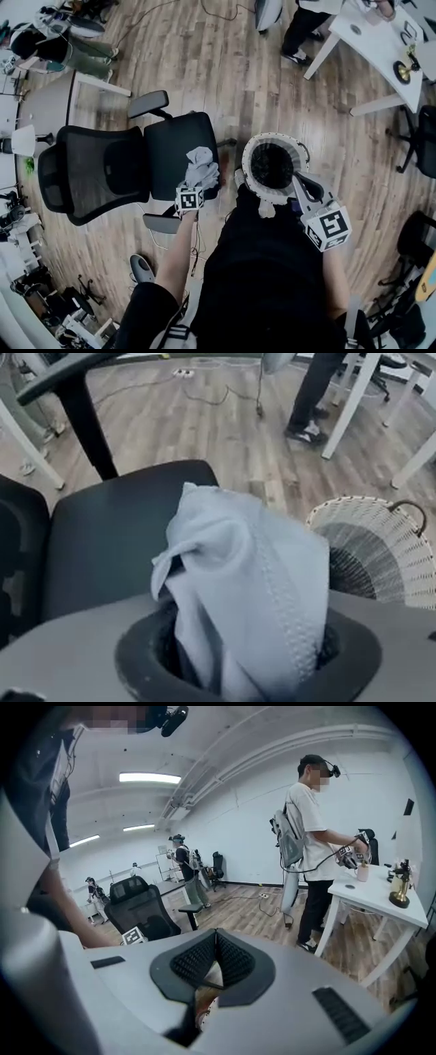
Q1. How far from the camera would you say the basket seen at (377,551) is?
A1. ~568 millimeters.

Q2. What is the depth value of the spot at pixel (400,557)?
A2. ~481 millimeters.

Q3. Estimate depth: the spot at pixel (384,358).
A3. ~964 millimeters.

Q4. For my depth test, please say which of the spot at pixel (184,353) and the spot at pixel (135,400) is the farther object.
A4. The spot at pixel (184,353).

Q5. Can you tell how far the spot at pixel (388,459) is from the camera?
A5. ~1015 millimeters.

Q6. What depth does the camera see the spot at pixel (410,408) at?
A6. ~1303 millimeters.

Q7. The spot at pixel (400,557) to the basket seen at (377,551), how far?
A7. ~89 millimeters.

